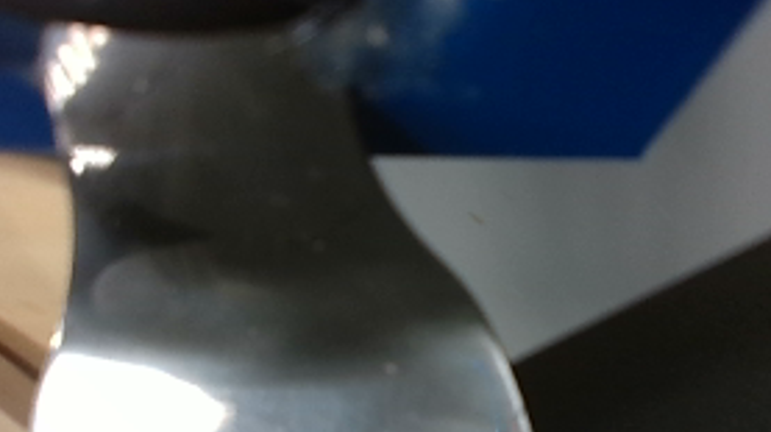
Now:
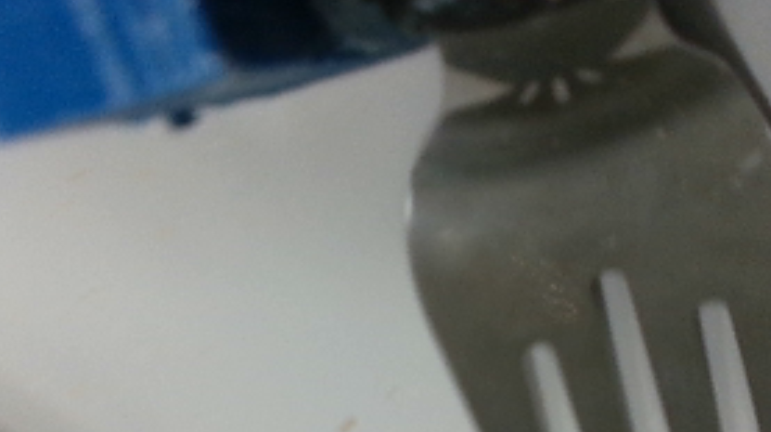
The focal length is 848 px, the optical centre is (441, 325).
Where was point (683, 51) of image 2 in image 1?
moved
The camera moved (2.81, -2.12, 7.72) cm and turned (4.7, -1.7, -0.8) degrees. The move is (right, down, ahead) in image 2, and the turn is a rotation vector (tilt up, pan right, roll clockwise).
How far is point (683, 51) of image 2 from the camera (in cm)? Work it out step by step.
Match in image 1: it moved, so can't triangulate
Depth ≈ 7.4 cm
